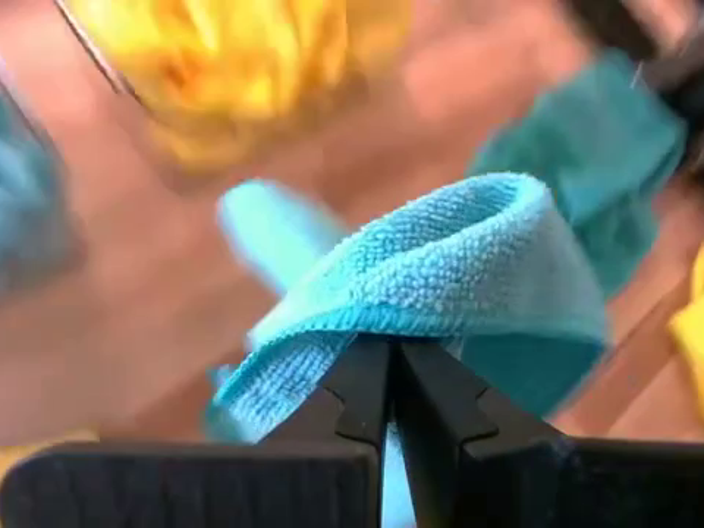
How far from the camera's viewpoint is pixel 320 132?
1.247ft

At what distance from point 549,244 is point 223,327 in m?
0.246

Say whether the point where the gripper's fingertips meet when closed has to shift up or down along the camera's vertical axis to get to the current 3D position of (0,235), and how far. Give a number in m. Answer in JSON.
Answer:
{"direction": "up", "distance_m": 0.034}

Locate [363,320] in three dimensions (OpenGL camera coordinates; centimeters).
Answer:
(0.2, -1.1, -9.4)

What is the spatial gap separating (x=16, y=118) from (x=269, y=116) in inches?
6.65

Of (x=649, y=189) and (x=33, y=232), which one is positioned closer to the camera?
(x=33, y=232)

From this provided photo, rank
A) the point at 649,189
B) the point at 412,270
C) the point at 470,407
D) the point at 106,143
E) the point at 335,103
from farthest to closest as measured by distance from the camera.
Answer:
1. the point at 649,189
2. the point at 335,103
3. the point at 106,143
4. the point at 412,270
5. the point at 470,407

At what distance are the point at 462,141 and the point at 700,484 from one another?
0.411 m

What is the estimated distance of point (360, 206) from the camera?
37.2 centimetres

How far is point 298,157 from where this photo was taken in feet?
1.209

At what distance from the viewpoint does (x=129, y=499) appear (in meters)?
0.035

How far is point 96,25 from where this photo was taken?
266 millimetres

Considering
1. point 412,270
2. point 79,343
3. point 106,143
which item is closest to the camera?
point 412,270

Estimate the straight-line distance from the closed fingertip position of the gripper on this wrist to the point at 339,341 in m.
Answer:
0.016

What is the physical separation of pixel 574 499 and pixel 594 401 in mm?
405

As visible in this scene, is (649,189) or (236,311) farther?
(649,189)

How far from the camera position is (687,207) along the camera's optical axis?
1.575 ft

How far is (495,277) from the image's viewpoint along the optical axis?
104 mm

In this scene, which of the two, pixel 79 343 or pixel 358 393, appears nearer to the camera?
pixel 358 393

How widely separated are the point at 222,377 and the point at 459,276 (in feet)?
0.799

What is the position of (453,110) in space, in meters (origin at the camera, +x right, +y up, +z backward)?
(0.091, 0.138, -0.428)

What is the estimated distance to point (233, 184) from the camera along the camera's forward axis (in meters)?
0.347

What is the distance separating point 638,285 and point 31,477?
1.614 ft

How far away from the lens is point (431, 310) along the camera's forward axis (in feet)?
0.314

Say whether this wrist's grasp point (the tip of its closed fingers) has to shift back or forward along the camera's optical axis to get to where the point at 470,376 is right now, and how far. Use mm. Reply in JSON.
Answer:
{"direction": "back", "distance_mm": 32}

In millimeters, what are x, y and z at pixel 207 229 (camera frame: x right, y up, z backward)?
(-101, 24, -332)

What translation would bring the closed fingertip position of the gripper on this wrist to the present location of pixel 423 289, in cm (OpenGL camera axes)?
(0.5, 1.5, 1.3)
